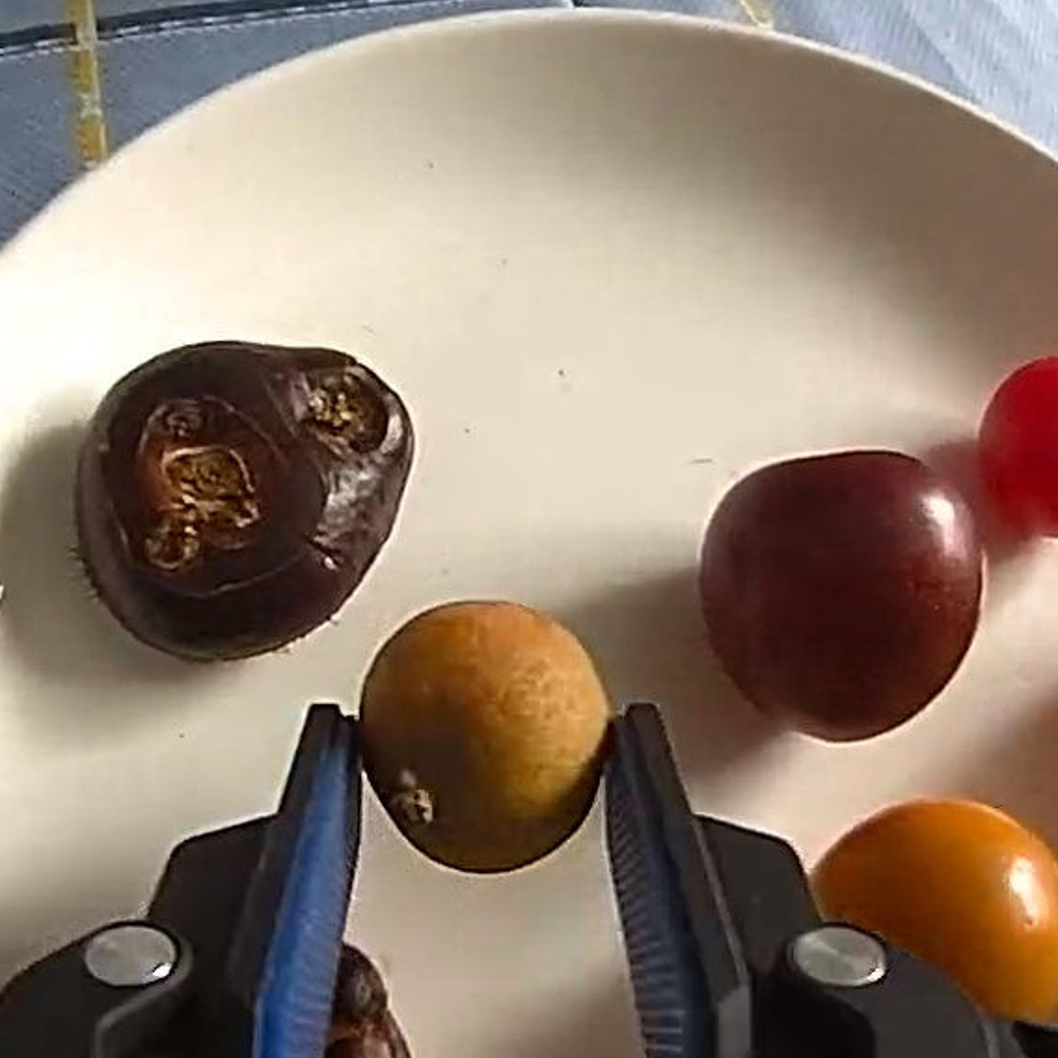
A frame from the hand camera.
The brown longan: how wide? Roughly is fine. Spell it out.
One inch.
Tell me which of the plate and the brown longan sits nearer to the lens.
The brown longan.
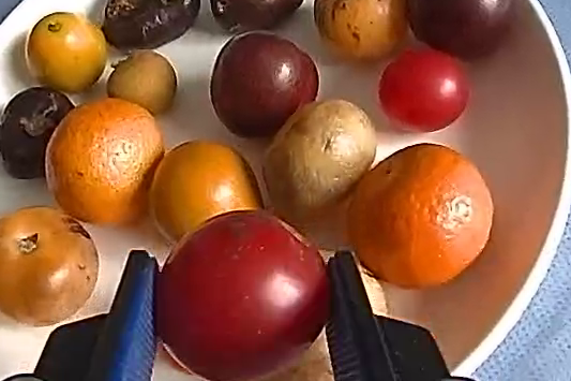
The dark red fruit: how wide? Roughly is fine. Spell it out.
One inch.
